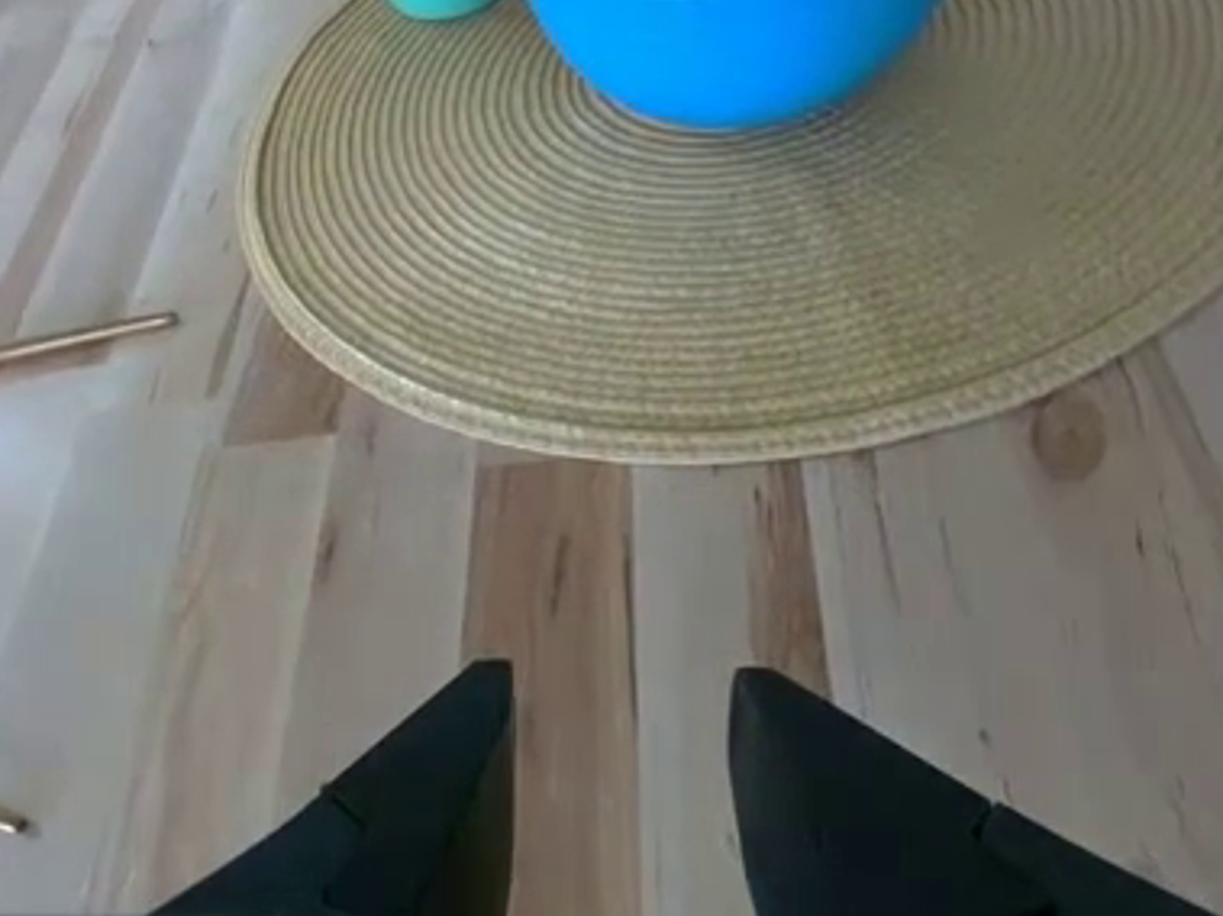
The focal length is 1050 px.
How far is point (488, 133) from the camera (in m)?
0.38
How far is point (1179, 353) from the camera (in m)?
0.27
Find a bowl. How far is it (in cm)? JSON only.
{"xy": [721, 40], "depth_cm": 29.9}
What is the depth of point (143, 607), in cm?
29.2
